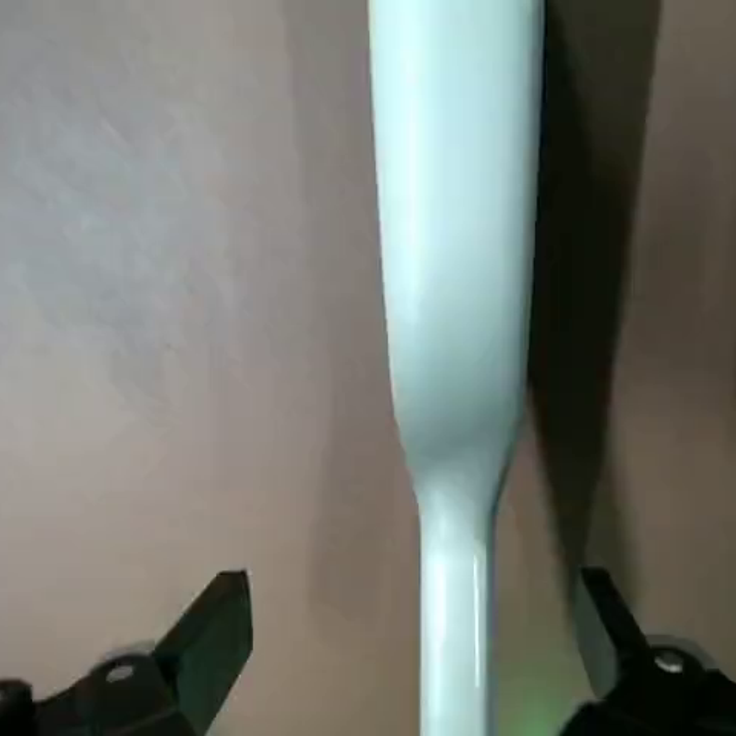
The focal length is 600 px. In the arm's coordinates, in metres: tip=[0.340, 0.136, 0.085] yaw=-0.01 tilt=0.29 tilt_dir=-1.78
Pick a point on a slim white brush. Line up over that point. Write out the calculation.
Slim white brush: pixel (459, 232)
Going straight down, the gripper lands at: (425, 534)
Offset right in the picture ≈ 0.010 m
Offset up in the picture ≈ 0.086 m
Picture right, in the arm's axes = (cos(yaw), sin(yaw)) = (cos(-0.01), sin(-0.01)) = (1.000, -0.010)
Picture up, in the arm's axes = (-sin(yaw), cos(yaw)) = (0.010, 1.000)
Move = offset right × picture right + offset up × picture up = 0.010 × (1.000, -0.010) + 0.086 × (0.010, 1.000) = (0.011, 0.086) m
Target = tip + move = (0.340, 0.136) + (0.011, 0.086) = (0.351, 0.222) m
Distance to move = √(0.011² + 0.086²) = 0.087 m
Lined up before the move (within 0.02 m)? 0.087 ≥ 0.02, so no
